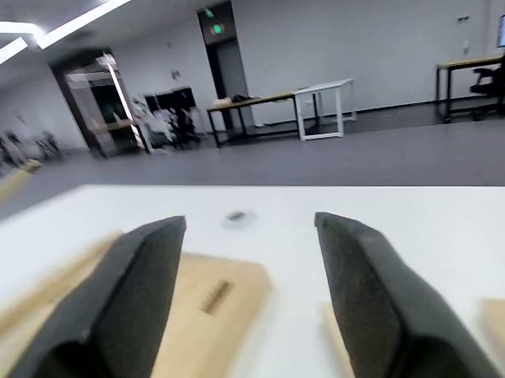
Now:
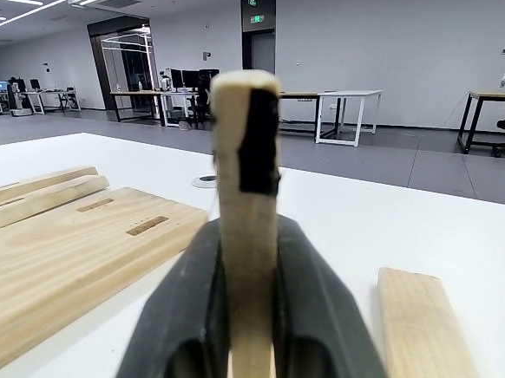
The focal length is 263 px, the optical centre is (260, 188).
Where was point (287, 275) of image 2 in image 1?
on the gripper
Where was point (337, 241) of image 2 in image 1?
hidden
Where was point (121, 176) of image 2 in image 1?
hidden
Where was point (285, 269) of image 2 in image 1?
on the gripper
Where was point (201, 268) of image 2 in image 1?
on the gripper
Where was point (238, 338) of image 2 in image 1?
out of view
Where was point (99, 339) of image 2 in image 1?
out of view
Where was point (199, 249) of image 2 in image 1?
on the gripper
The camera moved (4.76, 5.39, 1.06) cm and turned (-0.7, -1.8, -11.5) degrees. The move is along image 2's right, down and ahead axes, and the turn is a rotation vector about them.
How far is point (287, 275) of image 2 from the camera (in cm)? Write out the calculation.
Match in image 1: it moves with the camera, so can't triangulate
Depth by eye ~ 6.3 cm
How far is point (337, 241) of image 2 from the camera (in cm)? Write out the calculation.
Match in image 1: hidden, so can't triangulate
Depth by eye ~ 28.0 cm
